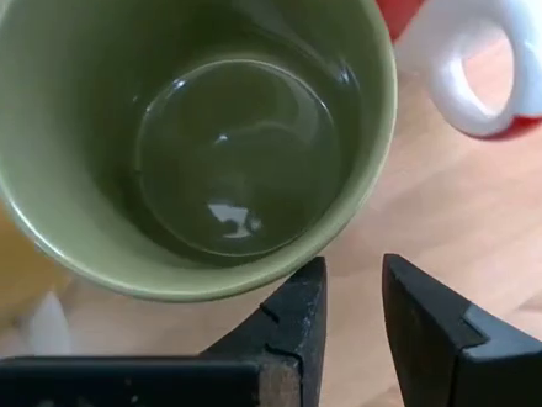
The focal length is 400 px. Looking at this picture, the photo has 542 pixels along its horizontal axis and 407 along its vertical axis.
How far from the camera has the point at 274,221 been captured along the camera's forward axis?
15.2cm

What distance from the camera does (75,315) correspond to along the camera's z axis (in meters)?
0.182

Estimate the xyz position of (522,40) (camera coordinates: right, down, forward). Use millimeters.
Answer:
(64, -42, 94)

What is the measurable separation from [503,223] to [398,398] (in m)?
0.112

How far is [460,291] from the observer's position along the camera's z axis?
171 millimetres

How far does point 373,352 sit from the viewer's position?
0.172m

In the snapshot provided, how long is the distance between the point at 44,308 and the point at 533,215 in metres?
0.222

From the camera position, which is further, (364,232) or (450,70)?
(364,232)

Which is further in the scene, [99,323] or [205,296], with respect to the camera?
[99,323]

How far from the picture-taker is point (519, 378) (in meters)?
0.042

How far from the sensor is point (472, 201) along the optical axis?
174mm

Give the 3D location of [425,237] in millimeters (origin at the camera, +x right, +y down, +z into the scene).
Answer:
(70, 15, 174)

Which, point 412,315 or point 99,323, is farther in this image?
point 99,323

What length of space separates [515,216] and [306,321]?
150 mm

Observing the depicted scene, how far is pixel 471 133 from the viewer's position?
123 mm

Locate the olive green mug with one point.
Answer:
(182, 127)

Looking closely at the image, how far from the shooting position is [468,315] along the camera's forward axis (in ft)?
0.220

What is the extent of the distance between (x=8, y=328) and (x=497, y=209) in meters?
0.222
